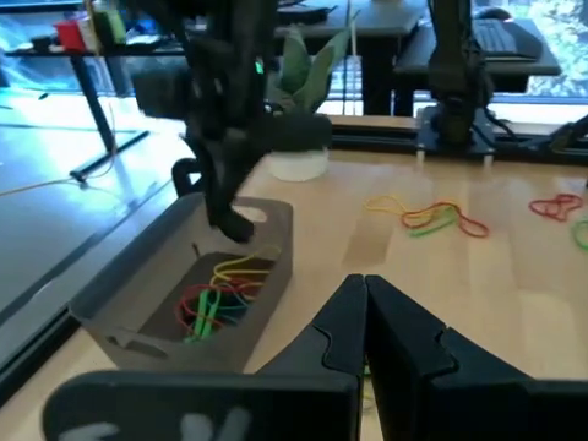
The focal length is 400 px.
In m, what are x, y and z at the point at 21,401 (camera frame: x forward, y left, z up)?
(0.353, 0.236, -0.157)

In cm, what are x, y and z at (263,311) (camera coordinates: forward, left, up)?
(37.6, 2.8, -8.6)

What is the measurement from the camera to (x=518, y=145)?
627 millimetres

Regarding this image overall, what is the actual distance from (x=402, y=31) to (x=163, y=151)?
2.49 meters

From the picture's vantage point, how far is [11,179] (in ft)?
9.41

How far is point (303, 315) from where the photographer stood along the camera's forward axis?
404 mm

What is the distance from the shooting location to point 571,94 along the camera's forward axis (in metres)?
2.85

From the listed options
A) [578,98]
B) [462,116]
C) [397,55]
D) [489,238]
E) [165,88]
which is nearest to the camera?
[165,88]

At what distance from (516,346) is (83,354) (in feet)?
1.33

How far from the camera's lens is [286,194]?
61.0 centimetres

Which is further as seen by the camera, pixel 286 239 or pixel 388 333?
pixel 286 239

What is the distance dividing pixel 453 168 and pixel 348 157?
17.8 centimetres

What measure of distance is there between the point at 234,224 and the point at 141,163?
109.09 inches

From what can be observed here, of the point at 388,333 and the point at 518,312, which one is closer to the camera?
the point at 388,333

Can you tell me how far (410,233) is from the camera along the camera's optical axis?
49.8 centimetres

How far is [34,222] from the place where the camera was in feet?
7.70

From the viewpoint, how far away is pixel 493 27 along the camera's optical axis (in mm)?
1083

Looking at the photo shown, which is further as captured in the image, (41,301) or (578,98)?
(578,98)

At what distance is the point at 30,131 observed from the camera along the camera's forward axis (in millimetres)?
3637

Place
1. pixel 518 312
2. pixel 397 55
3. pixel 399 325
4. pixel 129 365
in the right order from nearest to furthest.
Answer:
pixel 399 325, pixel 129 365, pixel 518 312, pixel 397 55

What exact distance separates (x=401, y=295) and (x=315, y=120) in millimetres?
240

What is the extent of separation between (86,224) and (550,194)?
2302mm

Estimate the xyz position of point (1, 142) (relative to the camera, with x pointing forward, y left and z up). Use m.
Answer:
(3.485, 2.474, 0.660)
